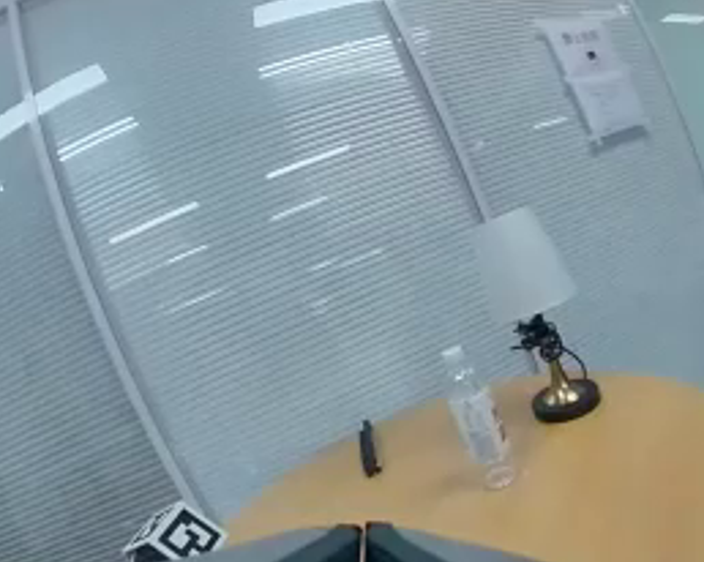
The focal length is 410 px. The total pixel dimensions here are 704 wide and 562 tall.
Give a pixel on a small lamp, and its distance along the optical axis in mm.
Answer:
(547, 345), 705 mm

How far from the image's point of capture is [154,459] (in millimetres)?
1004

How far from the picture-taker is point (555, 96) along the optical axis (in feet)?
4.169

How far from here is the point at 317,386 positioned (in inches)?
42.76

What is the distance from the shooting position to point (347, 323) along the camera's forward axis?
3.648 ft

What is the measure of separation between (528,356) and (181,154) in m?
1.157

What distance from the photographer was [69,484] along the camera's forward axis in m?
0.960

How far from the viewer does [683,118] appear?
53.94 inches

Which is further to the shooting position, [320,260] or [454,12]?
[454,12]

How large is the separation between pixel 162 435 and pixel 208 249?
512mm

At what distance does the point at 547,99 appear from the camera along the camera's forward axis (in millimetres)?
1264

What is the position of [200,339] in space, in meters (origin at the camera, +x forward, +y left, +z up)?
(1.050, 0.399, -0.150)

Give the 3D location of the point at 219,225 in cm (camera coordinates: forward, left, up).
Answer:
(108.2, 35.1, 15.2)

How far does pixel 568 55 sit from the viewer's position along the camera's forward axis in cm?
128.4

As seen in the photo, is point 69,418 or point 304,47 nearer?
point 69,418

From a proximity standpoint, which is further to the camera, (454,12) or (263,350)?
(454,12)

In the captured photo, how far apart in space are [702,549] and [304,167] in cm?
112.8

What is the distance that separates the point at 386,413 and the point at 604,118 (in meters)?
1.251
